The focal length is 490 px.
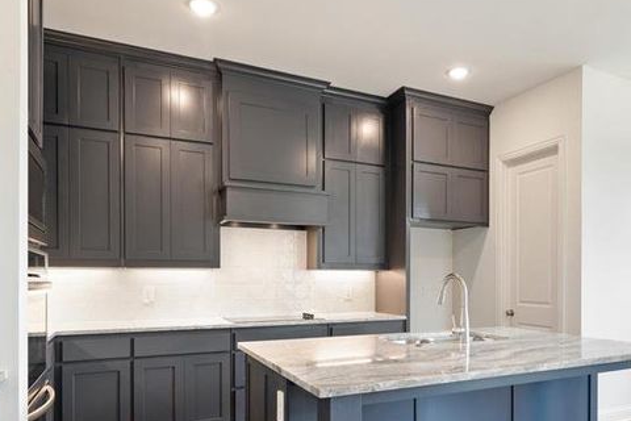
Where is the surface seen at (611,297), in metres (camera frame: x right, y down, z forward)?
(2.50, 0.73, 3.79)

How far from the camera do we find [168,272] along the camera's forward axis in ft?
14.1

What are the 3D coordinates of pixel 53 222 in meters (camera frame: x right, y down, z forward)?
(-1.79, 0.12, 3.73)

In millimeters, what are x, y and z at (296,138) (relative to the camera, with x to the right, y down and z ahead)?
(-129, -590, 4407)

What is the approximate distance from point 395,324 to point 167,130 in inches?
98.5

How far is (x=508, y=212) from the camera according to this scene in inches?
183

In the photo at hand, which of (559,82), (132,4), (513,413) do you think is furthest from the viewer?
(559,82)

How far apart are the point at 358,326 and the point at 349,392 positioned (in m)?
2.82

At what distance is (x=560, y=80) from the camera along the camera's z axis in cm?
413

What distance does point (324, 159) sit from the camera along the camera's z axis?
456 centimetres

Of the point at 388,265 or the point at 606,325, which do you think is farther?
the point at 388,265

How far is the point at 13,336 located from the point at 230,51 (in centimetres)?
271

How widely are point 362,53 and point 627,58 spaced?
2.08 metres

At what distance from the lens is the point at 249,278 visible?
454 centimetres

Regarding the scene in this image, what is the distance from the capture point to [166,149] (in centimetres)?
409

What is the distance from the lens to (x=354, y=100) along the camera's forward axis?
4.75m

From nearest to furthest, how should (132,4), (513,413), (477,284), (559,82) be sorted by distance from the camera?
1. (513,413)
2. (132,4)
3. (559,82)
4. (477,284)

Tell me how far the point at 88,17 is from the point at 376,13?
6.15 ft

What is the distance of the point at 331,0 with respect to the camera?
3249 mm

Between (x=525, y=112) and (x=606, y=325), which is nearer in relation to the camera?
(x=606, y=325)

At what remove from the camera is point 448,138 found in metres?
4.80

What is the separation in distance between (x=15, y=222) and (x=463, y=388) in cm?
178

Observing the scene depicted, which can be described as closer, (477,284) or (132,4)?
(132,4)
